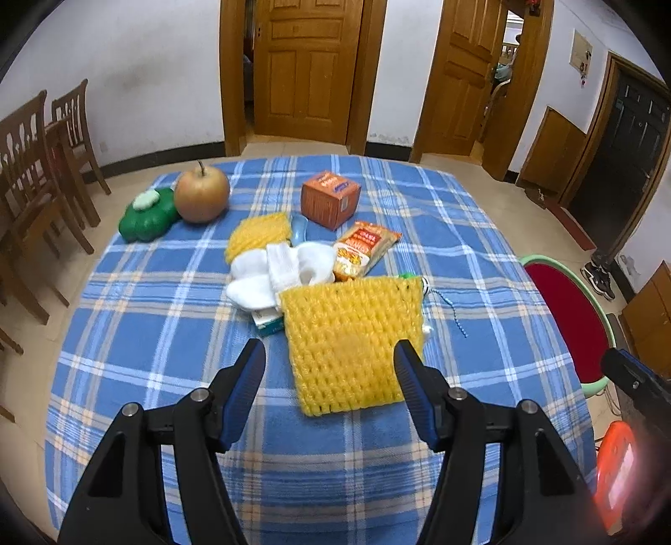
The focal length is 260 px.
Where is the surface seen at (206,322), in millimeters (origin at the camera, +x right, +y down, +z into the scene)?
(-105, 38, 194)

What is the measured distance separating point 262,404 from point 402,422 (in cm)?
9.9

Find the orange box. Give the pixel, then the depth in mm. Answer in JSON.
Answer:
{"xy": [330, 199], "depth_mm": 255}

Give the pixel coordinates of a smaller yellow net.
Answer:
[260,235]

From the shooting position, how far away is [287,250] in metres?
0.17

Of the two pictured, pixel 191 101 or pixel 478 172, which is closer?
pixel 191 101

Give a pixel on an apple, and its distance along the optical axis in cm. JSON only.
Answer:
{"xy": [202, 195], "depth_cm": 24.2}

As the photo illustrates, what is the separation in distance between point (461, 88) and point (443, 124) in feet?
1.28

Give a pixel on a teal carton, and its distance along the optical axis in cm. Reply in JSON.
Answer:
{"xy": [269, 323], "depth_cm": 18.3}

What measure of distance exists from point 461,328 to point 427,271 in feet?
0.23

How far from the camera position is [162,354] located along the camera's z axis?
0.554 ft

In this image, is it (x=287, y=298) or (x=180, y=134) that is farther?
(x=180, y=134)

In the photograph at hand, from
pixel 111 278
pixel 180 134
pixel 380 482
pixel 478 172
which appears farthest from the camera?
pixel 478 172

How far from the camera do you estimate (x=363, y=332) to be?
14.2cm

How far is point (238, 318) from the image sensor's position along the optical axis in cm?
20.1

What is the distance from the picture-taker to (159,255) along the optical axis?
0.778ft

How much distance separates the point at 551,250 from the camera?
1.28 m

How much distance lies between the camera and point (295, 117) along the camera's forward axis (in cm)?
172.8

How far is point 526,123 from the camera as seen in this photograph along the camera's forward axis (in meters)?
1.41

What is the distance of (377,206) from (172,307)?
0.26 meters

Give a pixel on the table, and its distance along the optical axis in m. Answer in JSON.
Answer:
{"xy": [168, 336], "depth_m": 0.180}

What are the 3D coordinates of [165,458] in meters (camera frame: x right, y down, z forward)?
(-0.115, 0.125, 0.117)

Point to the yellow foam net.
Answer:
(350, 344)
